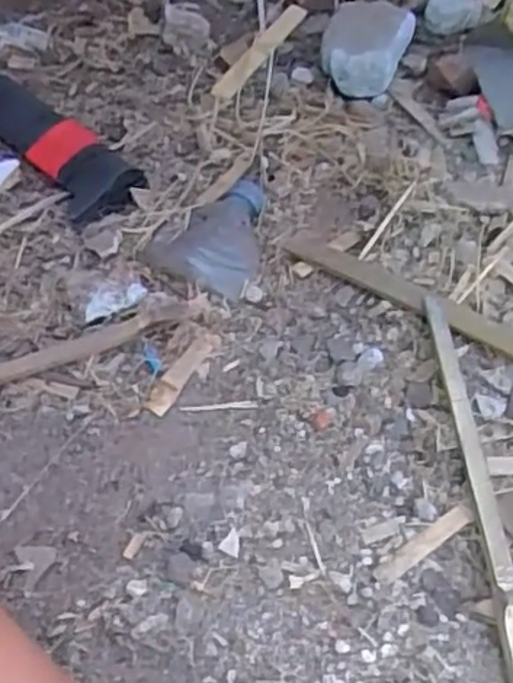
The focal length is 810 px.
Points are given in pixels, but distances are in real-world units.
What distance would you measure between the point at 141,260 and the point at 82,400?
0.443 feet

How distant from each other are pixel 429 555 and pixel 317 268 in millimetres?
263

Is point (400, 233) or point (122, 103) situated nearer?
point (400, 233)

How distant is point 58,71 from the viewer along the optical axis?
2.945 feet

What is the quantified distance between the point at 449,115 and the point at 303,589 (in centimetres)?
50.0

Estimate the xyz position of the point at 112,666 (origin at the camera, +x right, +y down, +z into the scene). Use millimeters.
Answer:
(-84, 190, 480)

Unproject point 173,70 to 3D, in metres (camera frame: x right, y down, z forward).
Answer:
(-0.087, -0.290, 0.882)

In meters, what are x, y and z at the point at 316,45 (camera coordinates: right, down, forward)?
(0.069, -0.335, 0.921)

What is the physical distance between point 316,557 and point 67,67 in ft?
2.084

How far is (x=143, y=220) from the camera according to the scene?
2.350ft

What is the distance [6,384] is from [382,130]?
0.401 metres

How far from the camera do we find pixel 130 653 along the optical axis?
48.2 centimetres

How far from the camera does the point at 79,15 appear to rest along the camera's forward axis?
0.943 metres

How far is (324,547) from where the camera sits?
1.682ft

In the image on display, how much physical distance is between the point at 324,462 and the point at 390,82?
1.477 feet

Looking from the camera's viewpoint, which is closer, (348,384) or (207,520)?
(207,520)

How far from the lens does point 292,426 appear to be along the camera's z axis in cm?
57.1

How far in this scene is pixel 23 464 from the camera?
0.579 metres

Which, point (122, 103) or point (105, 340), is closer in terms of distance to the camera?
point (105, 340)

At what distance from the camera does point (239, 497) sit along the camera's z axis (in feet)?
1.740

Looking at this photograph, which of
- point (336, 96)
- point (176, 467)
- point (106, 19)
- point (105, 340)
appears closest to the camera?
point (176, 467)

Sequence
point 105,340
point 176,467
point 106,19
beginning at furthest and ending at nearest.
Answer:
point 106,19
point 105,340
point 176,467

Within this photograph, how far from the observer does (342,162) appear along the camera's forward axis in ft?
2.431
